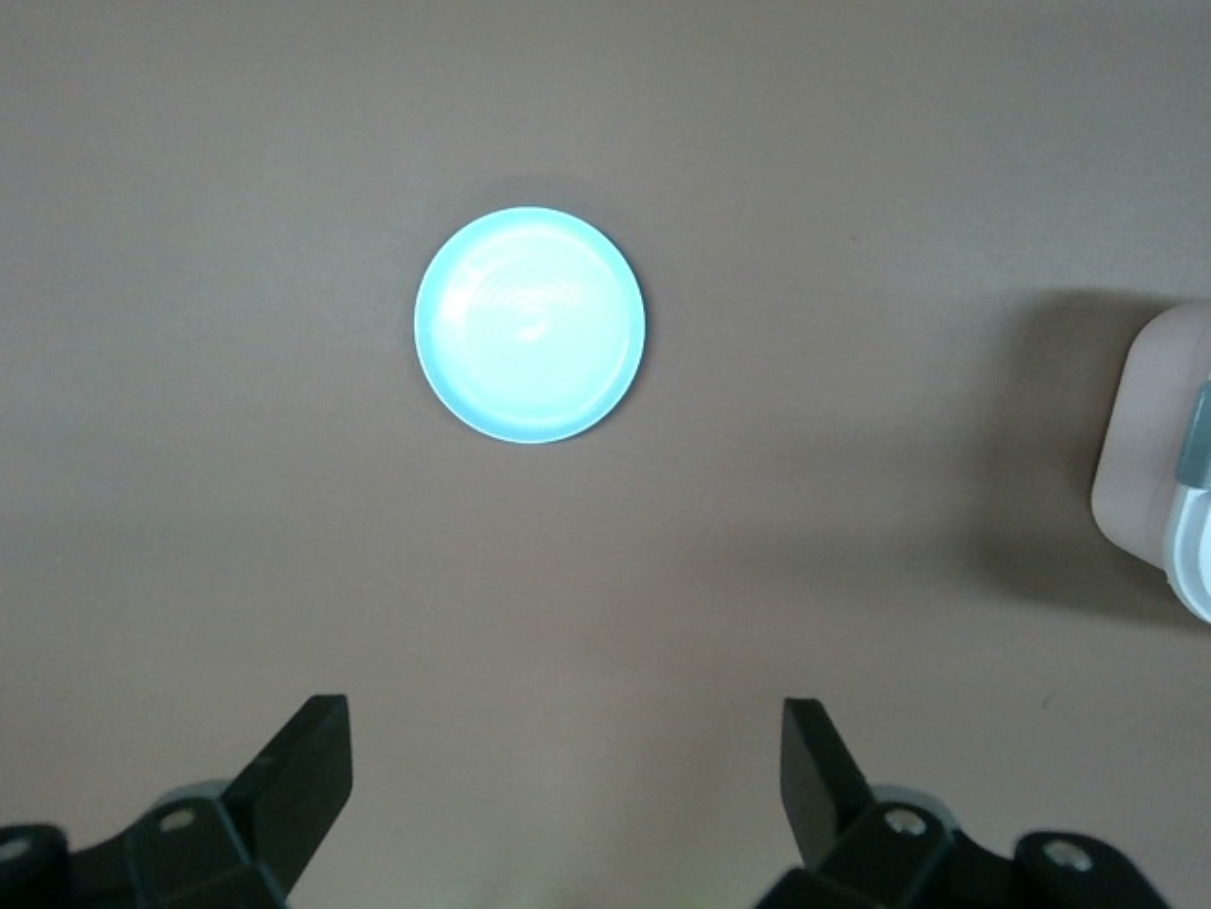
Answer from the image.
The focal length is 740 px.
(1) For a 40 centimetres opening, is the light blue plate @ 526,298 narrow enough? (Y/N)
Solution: Y
